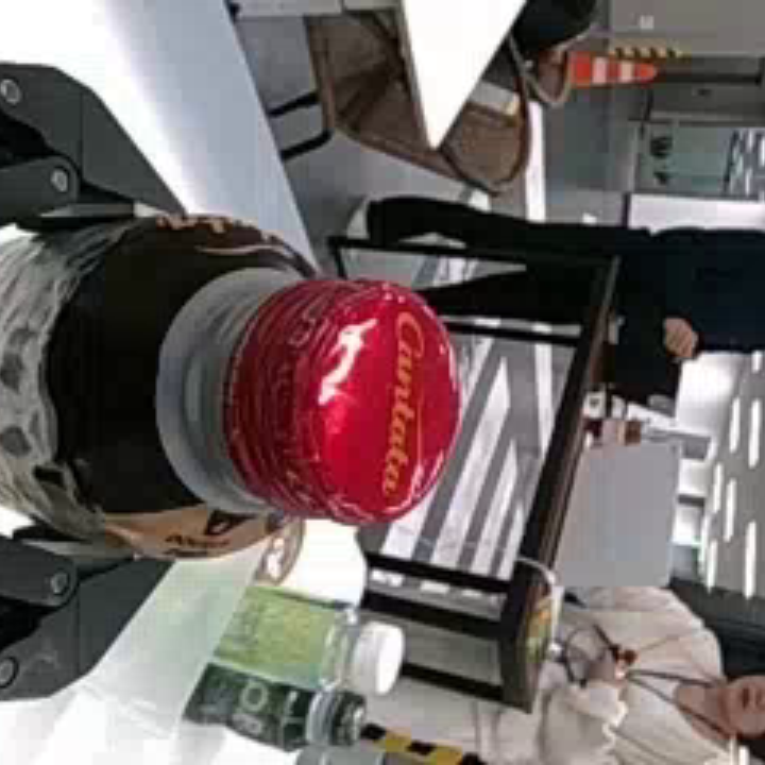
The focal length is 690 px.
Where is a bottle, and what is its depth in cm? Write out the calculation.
Position in the image: (298, 642)
Opposite edges: (232, 623), (399, 665)
Apparent size = √((399 - 232)² + (665 - 623)²) = 172 px
Physical size ≈ 10.5 cm
Depth = focal length · physical size / apparent size = 690 · 10.5 / 172 = 42.1 cm
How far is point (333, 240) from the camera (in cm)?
220.4
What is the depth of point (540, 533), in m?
1.335
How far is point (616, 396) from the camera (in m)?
2.011
